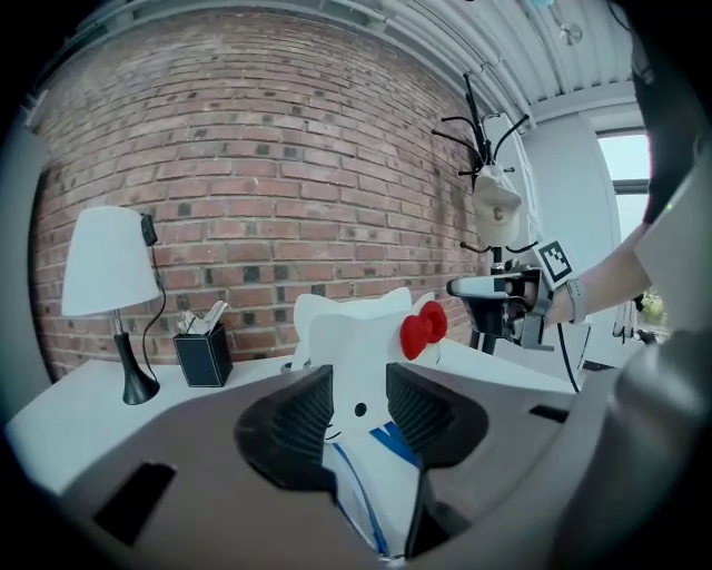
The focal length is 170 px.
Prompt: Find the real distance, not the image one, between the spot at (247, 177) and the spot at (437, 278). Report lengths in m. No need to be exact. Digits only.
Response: 0.81

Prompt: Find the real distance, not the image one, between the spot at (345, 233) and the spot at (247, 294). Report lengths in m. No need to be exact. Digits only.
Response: 0.34

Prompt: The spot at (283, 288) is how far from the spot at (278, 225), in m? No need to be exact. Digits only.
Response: 0.18

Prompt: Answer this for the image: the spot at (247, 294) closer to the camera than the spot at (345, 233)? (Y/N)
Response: Y

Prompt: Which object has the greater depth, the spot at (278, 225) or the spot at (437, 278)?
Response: spot at (437, 278)

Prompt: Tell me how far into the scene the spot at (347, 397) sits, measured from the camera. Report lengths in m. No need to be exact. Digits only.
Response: 0.18

